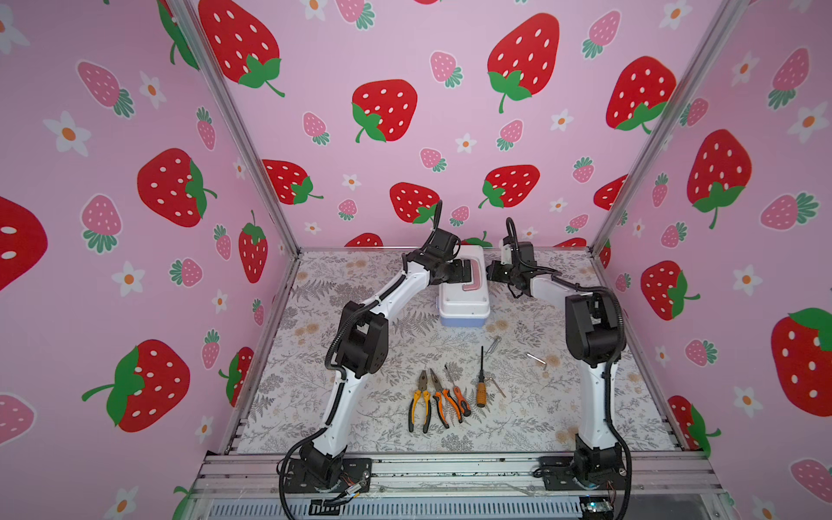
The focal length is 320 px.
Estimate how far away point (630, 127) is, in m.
0.922
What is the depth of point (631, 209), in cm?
108.0
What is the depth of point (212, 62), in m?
0.767
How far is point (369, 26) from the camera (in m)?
0.744
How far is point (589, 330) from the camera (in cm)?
61.0
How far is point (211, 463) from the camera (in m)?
0.786
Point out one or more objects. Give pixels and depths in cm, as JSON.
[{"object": "orange black long-nose pliers", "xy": [439, 396], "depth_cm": 86.9}, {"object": "yellow black combination pliers", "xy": [423, 378], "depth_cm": 90.2}, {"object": "orange handled small screwdriver", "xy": [464, 406], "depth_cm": 84.0}, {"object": "thin metal pin", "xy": [491, 379], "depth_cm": 90.8}, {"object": "aluminium base rail frame", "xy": [674, 487], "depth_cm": 74.1}]
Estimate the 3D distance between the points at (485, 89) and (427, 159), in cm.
25.3
